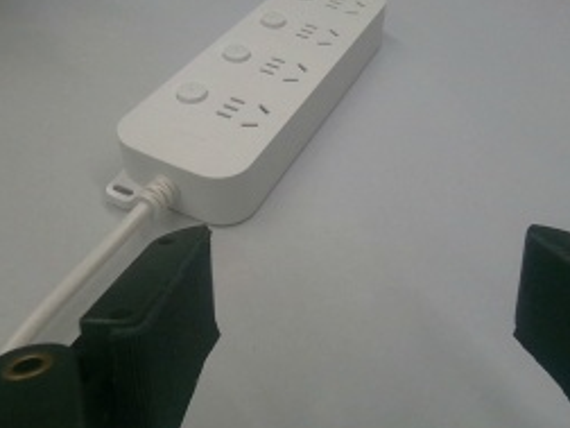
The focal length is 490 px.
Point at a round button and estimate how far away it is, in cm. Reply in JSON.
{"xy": [193, 91], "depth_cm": 24.0}
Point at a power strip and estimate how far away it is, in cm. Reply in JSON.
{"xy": [218, 132], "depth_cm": 22.4}
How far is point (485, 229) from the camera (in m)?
0.242
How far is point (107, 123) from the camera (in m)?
0.270
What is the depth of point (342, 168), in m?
0.262
